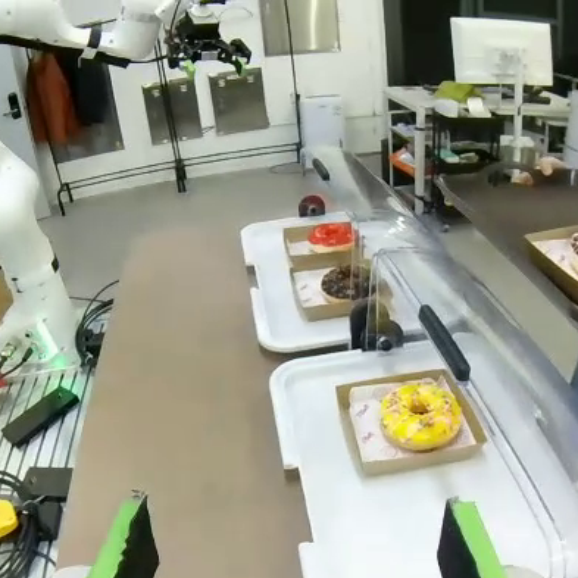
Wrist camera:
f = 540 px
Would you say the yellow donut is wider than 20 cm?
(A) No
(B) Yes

A

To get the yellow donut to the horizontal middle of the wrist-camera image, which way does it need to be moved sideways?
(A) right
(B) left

B

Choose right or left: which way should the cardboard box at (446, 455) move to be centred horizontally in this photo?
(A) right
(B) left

B

